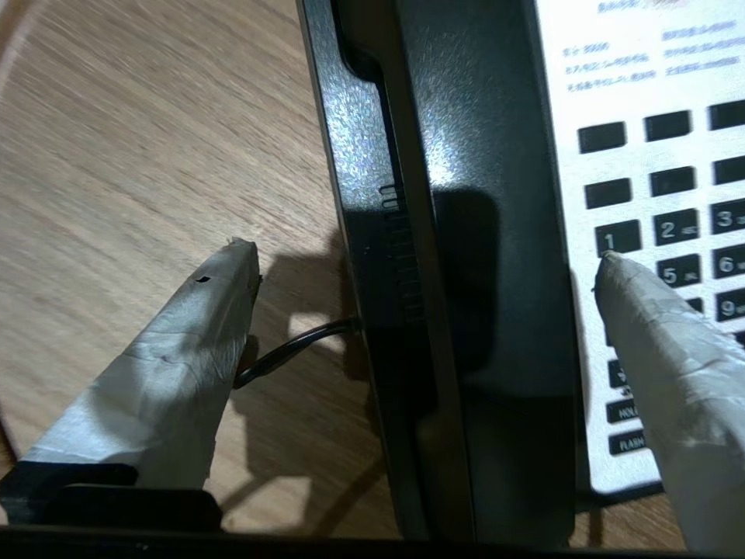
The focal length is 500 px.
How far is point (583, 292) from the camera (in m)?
0.157
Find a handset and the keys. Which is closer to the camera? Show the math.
Handset: at (472, 234), depth ≈ 13.4 cm
Keys: at (690, 226), depth ≈ 15.8 cm
Compare the depths: 13.4 < 15.8
Answer: handset
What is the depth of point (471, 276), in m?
0.135
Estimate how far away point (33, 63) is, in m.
0.188
